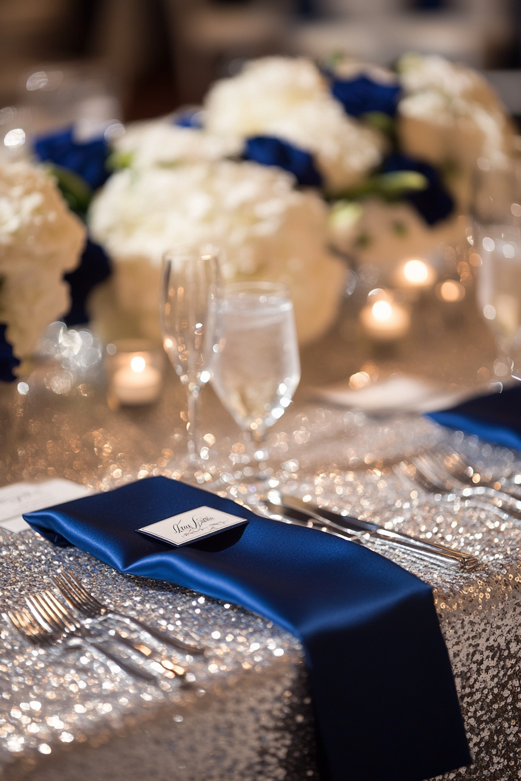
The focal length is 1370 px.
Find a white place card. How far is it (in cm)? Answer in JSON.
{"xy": [192, 526], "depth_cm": 115.5}
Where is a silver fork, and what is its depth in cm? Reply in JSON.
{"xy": [100, 609], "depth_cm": 107.9}
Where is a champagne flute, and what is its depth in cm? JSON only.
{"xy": [191, 321], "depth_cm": 131.0}
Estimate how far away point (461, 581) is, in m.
1.122
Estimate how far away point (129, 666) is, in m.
1.008
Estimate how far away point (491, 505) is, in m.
1.268
